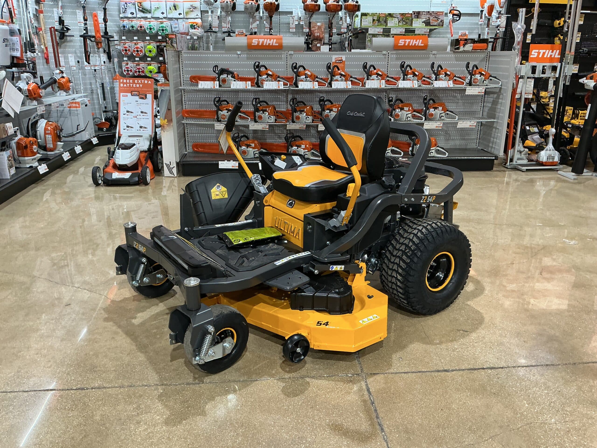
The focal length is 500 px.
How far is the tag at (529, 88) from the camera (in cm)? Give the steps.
Edges: (530, 78), (528, 98)
Real size ≈ 24.1 cm
Size in the image = √((530 − 528)² + (98 − 78)²) = 20 px
Distance = focal length × real size ÷ size in the image = 500 × 24.1 ÷ 20 = 602.5 cm
